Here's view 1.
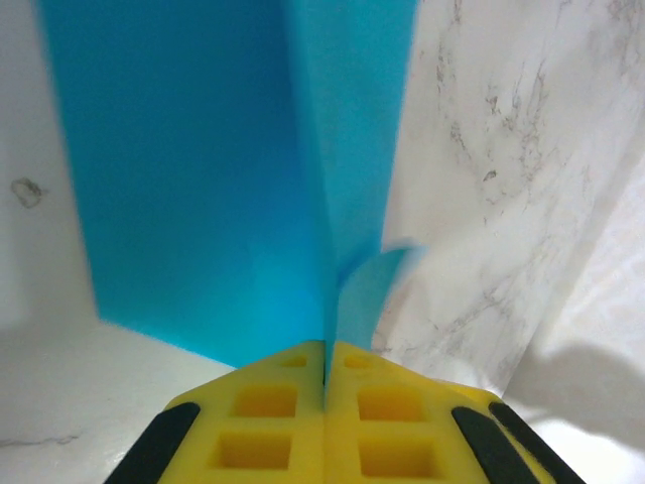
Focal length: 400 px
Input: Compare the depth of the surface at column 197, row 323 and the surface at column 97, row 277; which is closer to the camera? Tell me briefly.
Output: the surface at column 97, row 277
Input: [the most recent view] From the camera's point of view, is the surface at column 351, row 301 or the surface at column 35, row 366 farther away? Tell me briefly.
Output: The surface at column 351, row 301 is further.
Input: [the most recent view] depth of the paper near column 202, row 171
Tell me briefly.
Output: I'd say 8.5 centimeters.
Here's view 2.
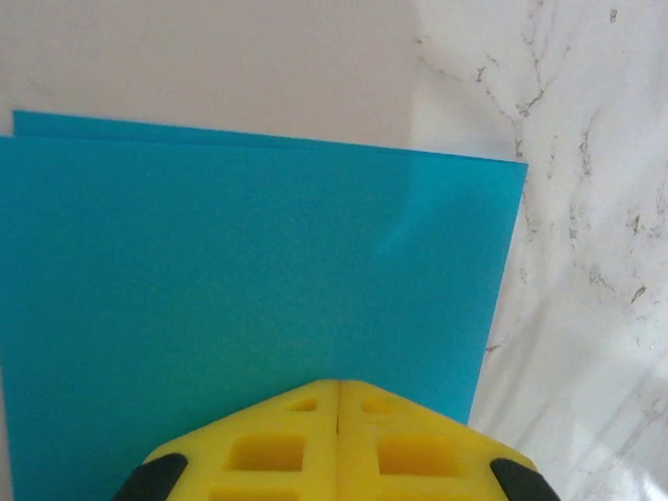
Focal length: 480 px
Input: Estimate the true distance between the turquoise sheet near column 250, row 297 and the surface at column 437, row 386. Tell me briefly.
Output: I'd say 6.1 centimeters.
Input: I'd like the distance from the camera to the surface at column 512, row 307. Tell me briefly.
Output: I'd say 13.1 centimeters.
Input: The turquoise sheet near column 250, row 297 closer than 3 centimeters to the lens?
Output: nope
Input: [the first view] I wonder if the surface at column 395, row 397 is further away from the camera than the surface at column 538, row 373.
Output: nope
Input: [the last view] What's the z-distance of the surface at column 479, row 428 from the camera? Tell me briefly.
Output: I'd say 13.9 centimeters.
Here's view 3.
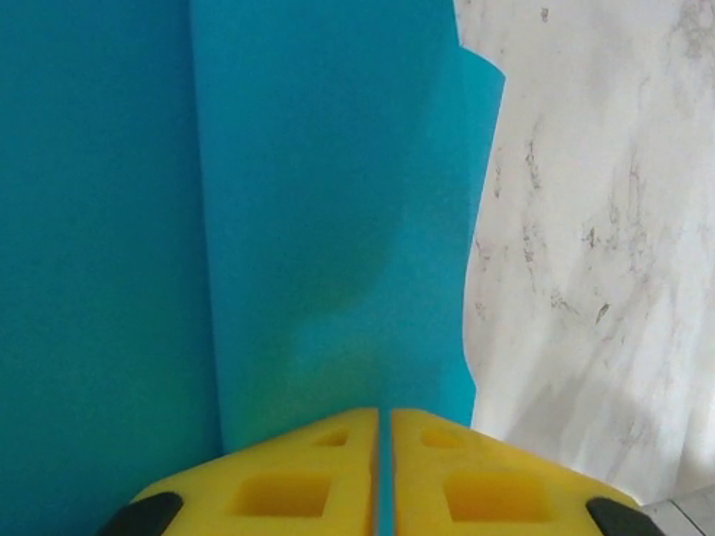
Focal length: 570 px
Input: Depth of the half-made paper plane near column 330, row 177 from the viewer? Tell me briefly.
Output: The half-made paper plane near column 330, row 177 sits about 8.1 centimeters away.
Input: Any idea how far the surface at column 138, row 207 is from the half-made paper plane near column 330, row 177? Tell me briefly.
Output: approx 2.8 centimeters
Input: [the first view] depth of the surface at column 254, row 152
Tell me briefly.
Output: 9.2 centimeters from the camera.
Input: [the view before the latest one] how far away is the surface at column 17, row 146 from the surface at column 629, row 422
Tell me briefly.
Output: About 30.9 centimeters.
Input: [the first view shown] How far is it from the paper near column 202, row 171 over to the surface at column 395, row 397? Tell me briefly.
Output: About 6.0 centimeters, straight-line.
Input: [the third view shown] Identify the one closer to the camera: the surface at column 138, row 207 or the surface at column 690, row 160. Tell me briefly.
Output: The surface at column 138, row 207 is the nearer one.
